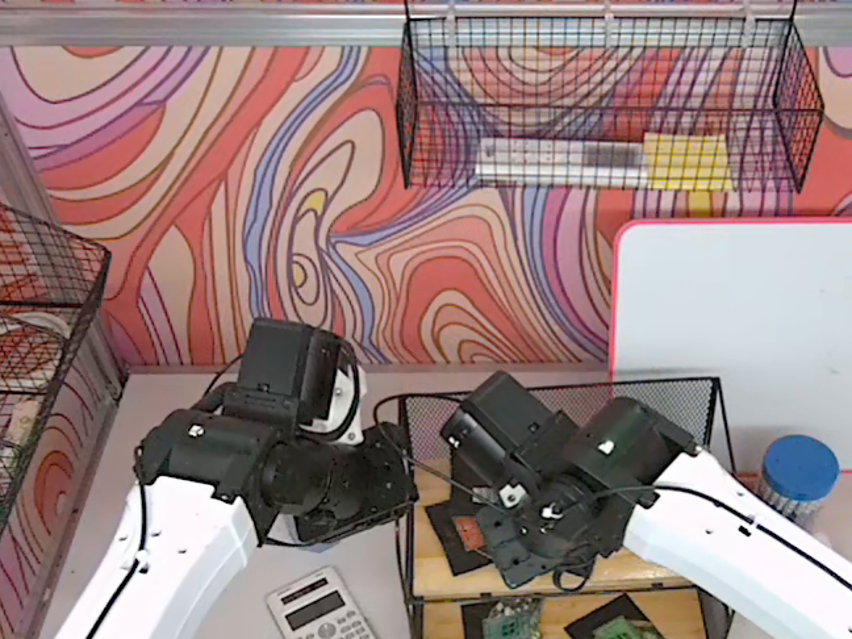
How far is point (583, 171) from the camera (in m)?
0.841
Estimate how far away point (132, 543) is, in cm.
50.6
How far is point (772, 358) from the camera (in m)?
1.010
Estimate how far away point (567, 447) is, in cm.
58.0
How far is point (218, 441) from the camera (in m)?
0.555
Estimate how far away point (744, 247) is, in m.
0.955
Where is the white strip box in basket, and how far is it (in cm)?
(502, 166), 83.6 cm
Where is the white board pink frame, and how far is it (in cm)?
(839, 334), 99.8 cm
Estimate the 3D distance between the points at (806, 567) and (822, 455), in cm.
37.3
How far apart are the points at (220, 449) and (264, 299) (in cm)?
67.4
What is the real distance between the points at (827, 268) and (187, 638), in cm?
71.7
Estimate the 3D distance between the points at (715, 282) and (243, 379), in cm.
52.1
